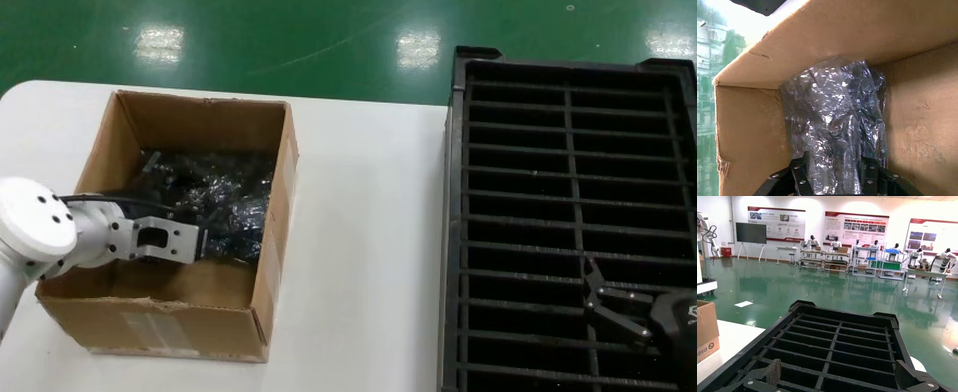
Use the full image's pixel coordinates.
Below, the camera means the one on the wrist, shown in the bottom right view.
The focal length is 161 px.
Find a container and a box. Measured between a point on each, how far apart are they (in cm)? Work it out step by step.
Container: pixel (840, 330), depth ≈ 47.4 cm
Box: pixel (705, 326), depth ≈ 46.1 cm
Difference across the image ≈ 39.6 cm
Depth difference = 47.4 - 46.1 = 1.3 cm
Total distance = √(difference across the image² + depth difference²) = √(39.6² + 1.3²) = 39.6 cm
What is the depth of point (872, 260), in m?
5.231
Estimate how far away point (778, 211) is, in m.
6.136
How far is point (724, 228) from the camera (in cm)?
603.9
